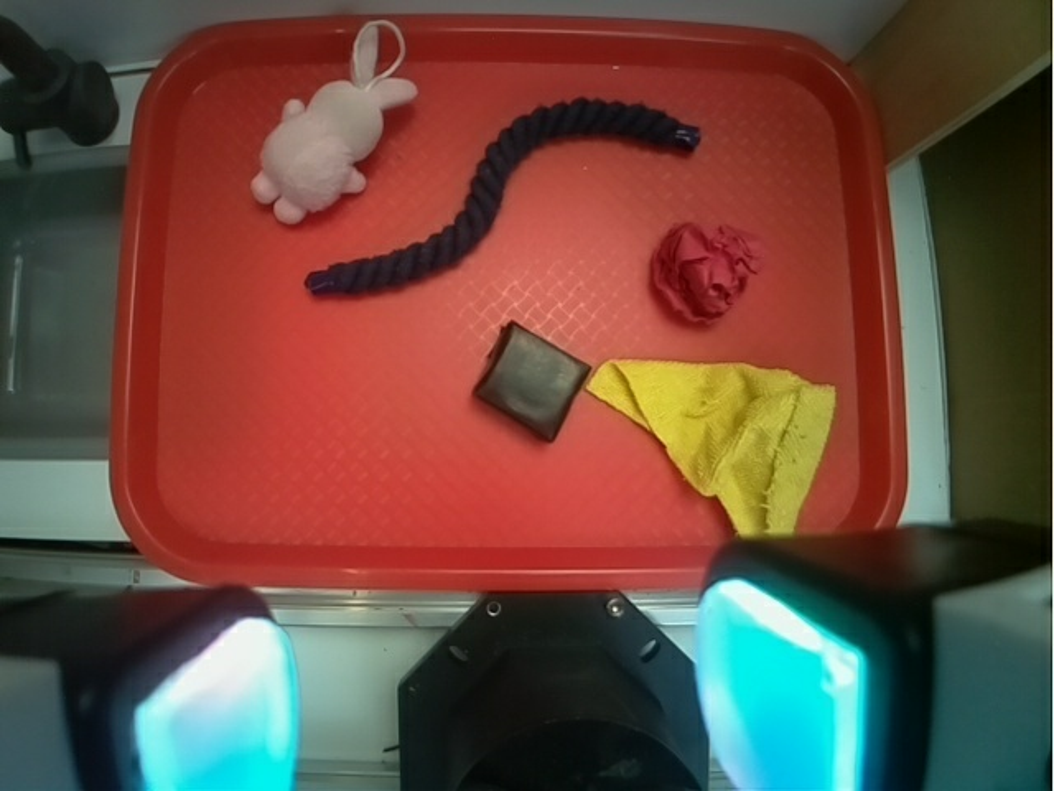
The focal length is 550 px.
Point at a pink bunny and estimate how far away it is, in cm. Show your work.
Location: (320, 149)
Opposite edges: (267, 203), (393, 77)
Size in the image = sqrt((393 - 267)**2 + (203 - 77)**2) = 178 px
Actual size ~ 9.0 cm
Depth = focal length * actual size / size in the image = 550 * 9.0 / 178 = 27.8 cm
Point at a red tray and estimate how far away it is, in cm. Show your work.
Location: (147, 427)
Opposite edges: (119, 303), (896, 303)
Size in the image = 896 - 119 = 777 px
Actual size ~ 39.6 cm
Depth = focal length * actual size / size in the image = 550 * 39.6 / 777 = 28.0 cm
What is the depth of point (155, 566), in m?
0.260
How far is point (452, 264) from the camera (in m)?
0.277
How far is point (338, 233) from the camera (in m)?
0.276
